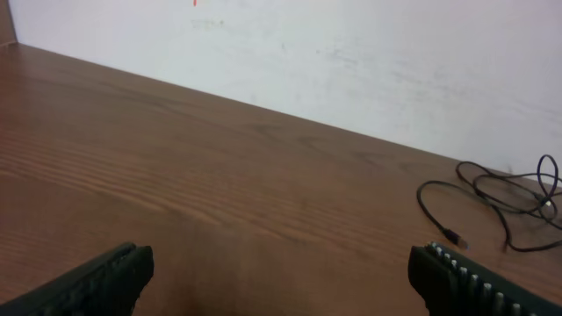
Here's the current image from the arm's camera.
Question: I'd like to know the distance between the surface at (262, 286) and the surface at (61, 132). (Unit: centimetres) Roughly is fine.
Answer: 34cm

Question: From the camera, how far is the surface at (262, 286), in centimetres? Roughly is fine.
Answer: 27cm

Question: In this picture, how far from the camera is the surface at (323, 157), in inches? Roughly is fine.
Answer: 20in

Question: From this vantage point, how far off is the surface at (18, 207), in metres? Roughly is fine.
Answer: 0.27m

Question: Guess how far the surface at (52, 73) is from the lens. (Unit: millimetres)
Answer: 509mm

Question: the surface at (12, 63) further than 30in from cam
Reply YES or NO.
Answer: NO

